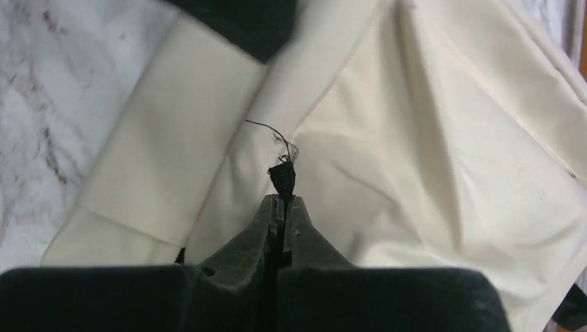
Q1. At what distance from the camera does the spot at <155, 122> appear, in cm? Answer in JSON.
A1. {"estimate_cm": 17.1}

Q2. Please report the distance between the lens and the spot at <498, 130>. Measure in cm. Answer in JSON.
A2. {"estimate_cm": 19.5}

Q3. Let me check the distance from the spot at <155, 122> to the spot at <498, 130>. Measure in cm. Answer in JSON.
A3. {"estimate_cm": 18.1}

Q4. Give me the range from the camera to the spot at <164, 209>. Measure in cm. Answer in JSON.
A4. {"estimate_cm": 17.5}

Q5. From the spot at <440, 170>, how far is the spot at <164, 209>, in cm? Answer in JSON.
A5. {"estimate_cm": 13.6}

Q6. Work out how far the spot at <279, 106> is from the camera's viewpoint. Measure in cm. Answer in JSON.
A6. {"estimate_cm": 16.5}

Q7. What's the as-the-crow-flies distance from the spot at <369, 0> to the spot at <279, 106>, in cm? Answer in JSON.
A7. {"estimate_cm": 6.5}

